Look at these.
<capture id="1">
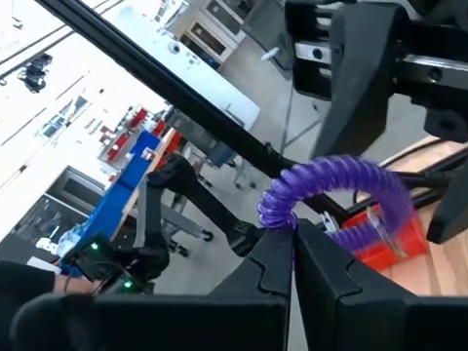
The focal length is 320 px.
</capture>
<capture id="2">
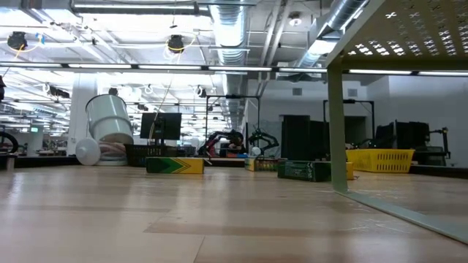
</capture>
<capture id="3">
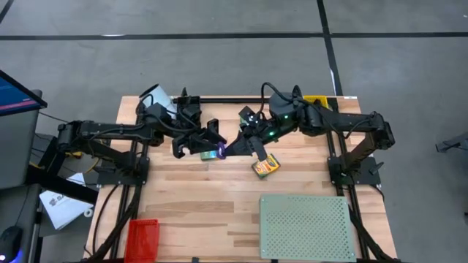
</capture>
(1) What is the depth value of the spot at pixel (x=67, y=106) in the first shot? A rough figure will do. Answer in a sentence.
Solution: The z-distance from the camera to the spot at pixel (x=67, y=106) in the first shot is 4.7 m.
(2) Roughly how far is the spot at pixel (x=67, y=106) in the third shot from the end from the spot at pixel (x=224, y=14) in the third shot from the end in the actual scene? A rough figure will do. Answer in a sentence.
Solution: The distance of the spot at pixel (x=67, y=106) in the third shot from the end from the spot at pixel (x=224, y=14) in the third shot from the end is about 2.7 m.
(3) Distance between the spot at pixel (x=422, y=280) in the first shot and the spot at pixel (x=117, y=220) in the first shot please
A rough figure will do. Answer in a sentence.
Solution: Going straight from the spot at pixel (x=422, y=280) in the first shot to the spot at pixel (x=117, y=220) in the first shot covers 2.9 m.
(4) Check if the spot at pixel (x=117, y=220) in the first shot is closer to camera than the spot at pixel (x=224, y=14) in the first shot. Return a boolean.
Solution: True
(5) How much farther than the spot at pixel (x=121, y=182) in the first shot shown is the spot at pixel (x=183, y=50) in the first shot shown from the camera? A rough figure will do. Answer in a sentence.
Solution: The spot at pixel (x=183, y=50) in the first shot shown is farther from the camera than the spot at pixel (x=121, y=182) in the first shot shown by 0.8 m.
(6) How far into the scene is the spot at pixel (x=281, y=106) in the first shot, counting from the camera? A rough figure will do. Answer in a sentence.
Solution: The range from the camera to the spot at pixel (x=281, y=106) in the first shot is 4.2 m.
